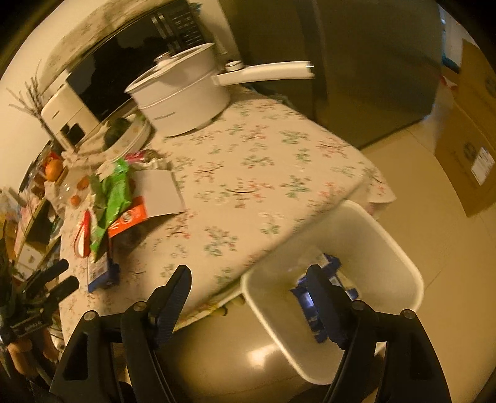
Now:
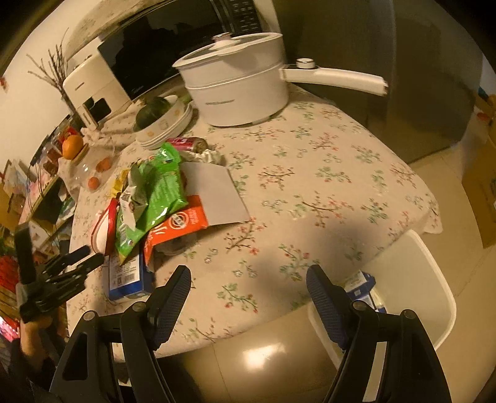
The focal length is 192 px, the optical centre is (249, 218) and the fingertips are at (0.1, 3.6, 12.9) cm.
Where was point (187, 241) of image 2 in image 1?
[140, 235]
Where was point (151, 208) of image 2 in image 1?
[108, 210]
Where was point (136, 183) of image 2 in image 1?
[96, 192]
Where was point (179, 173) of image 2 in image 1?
[128, 180]
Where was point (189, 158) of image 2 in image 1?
[139, 168]
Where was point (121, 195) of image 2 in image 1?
[90, 204]
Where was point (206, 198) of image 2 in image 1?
[148, 197]
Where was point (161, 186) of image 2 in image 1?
[114, 192]
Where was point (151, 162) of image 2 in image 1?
[111, 174]
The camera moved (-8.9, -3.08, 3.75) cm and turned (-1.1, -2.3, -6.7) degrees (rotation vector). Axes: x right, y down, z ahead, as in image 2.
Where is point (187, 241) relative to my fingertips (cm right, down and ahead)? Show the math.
Same point in image 1: (140, 235)
Lens distortion: too large to triangulate
Estimated depth ~ 25.0 cm
Right of the camera ~ -8.4 cm
Down from the camera ~ 3.1 cm
From the fingertips = (right, down, depth) - fingertips = (-8.4, 3.1, 25.0) - (0.1, 3.6, 12.9) = (-8.5, -0.5, 12.1) cm
Between the fingers? no
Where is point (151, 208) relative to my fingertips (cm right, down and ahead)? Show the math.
Same point in image 1: (108, 210)
Lens distortion: too large to triangulate
Estimated depth ~ 21.5 cm
Right of the camera ~ -12.0 cm
Down from the camera ~ -1.2 cm
From the fingertips = (right, down, depth) - fingertips = (-12.0, -1.2, 21.5) - (0.1, 3.6, 12.9) = (-12.1, -4.8, 8.6) cm
Between the fingers? no
